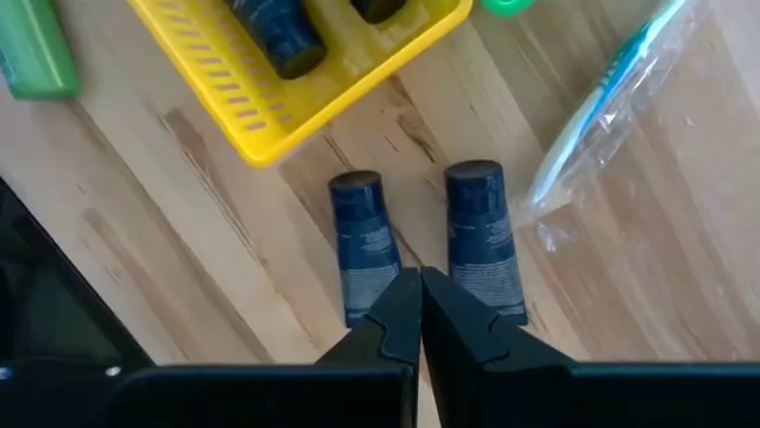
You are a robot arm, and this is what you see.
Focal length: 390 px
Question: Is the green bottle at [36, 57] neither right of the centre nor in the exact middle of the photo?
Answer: Yes

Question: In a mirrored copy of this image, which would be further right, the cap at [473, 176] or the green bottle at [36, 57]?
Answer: The green bottle

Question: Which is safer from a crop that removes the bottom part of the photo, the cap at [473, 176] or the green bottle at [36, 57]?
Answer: The green bottle

